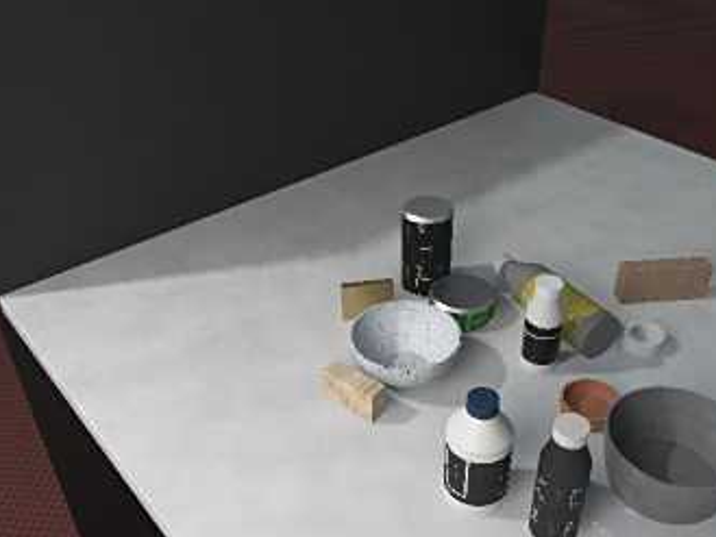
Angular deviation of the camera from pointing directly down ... 56°
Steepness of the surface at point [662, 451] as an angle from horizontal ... 1°
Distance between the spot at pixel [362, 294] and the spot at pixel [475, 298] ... 14.2 centimeters
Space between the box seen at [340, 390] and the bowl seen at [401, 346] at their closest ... 0.7 centimeters
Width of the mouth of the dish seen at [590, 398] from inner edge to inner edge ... 5.8 centimeters
